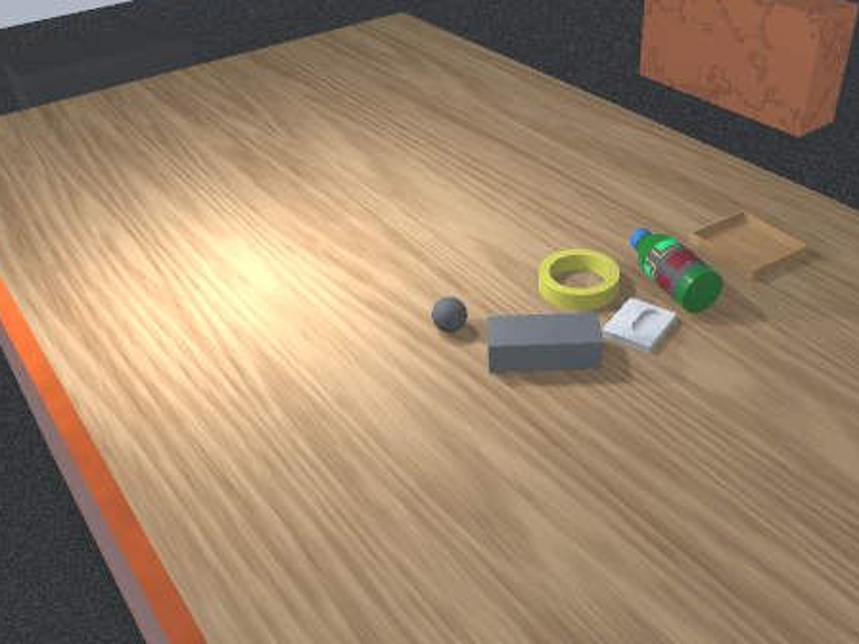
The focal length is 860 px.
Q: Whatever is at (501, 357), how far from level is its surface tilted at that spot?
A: 90°.
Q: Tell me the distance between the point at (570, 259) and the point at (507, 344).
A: 9 inches.
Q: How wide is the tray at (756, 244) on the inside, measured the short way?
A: 4 inches.
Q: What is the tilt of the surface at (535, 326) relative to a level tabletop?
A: 0°.
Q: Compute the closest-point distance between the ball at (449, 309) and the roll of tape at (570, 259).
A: 4 inches.
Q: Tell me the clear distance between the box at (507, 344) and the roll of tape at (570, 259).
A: 2 inches.
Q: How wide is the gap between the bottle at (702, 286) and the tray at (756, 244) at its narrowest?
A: 2 inches.
